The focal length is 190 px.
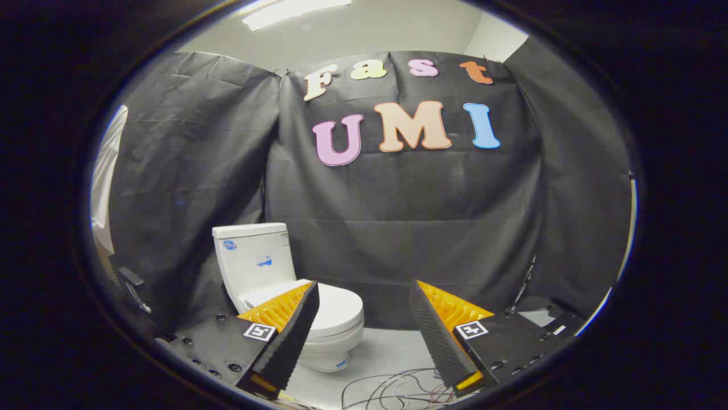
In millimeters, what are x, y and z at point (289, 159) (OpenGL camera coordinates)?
(-477, 367, -1004)

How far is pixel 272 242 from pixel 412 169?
743mm

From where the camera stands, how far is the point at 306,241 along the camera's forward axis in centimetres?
100.9

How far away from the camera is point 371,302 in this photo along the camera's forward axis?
36.17 inches

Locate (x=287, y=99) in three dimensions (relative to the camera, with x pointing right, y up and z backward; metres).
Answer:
(-0.556, 0.882, -0.958)

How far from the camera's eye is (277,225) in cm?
77.7

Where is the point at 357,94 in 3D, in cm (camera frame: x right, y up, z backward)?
(-6.4, 76.5, -84.9)

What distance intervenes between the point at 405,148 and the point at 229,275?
99.1 centimetres

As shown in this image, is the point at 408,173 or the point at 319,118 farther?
the point at 319,118

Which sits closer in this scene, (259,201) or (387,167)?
(387,167)

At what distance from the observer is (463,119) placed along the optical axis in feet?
2.40

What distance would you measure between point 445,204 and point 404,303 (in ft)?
2.04

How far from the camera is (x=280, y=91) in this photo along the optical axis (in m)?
0.97

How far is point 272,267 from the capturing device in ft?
2.37

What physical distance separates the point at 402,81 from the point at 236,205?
121.9cm

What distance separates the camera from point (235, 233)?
580 mm

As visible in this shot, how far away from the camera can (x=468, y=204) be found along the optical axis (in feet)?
2.56

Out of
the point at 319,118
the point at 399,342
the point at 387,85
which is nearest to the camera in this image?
the point at 399,342

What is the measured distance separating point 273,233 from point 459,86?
1.30 m

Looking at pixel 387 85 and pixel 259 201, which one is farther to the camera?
pixel 259 201

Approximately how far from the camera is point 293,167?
3.291ft

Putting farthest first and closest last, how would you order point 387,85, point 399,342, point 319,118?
1. point 319,118
2. point 387,85
3. point 399,342

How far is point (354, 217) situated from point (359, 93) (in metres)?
0.81
